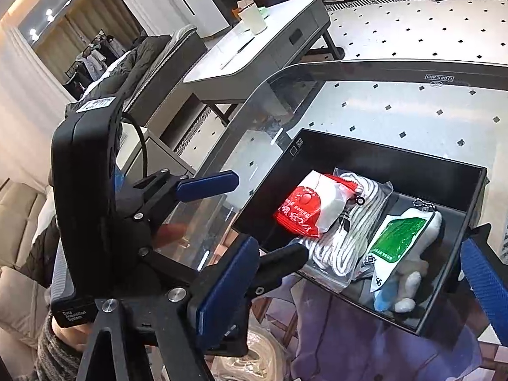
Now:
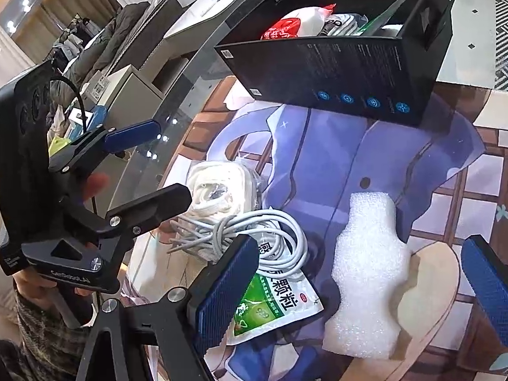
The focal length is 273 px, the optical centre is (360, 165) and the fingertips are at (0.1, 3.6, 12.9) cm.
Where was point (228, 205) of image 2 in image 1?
[263, 372]
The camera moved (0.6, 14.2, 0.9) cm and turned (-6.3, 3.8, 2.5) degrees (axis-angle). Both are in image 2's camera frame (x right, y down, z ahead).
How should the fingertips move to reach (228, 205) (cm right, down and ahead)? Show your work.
Same point in image 1: (263, 372)
Lens distortion: too large to triangulate
Estimated depth ≈ 18.9 cm
Right of the camera ≈ -10.1 cm
Down from the camera ≈ 3.0 cm
From the fingertips = (right, down, depth) - fingertips = (-10.1, 3.0, 18.9) - (0.1, 3.6, 12.9) = (-10.2, -0.6, 6.0) cm
Between the fingers? no
